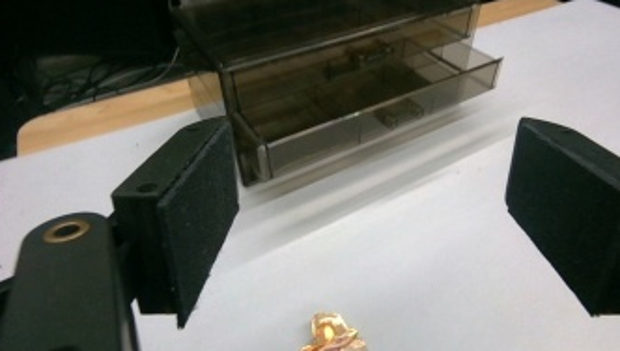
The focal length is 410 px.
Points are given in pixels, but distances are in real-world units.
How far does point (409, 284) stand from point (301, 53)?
17.0 cm

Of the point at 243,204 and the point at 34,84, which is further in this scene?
the point at 34,84

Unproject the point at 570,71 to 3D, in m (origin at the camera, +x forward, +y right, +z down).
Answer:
(0.448, 0.307, -0.122)

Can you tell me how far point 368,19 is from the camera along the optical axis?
1.111 feet

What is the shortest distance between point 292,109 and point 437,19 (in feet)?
0.473

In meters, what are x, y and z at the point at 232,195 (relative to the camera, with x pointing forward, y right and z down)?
(0.104, -0.019, 0.005)

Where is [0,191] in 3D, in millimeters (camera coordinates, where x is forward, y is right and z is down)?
(346, -247, 12)

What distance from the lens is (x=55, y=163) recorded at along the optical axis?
0.369 meters

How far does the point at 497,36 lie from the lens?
0.529 m

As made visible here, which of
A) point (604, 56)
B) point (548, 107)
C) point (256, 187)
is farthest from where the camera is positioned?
point (604, 56)

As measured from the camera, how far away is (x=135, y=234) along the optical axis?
2.95 inches

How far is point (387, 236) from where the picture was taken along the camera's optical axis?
0.289m

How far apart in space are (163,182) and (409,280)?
21.7 cm

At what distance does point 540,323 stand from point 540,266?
0.043 m

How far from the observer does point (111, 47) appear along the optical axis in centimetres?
174.5

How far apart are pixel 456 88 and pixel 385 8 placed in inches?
3.96

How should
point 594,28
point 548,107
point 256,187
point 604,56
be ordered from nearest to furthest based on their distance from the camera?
point 256,187 → point 548,107 → point 604,56 → point 594,28

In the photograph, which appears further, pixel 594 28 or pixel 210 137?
pixel 594 28

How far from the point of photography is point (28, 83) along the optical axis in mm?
1648

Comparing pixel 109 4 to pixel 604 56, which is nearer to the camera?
pixel 604 56

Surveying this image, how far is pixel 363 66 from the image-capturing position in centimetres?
30.8

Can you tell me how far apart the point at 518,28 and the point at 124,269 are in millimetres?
615

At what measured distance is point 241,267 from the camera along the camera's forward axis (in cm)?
27.7
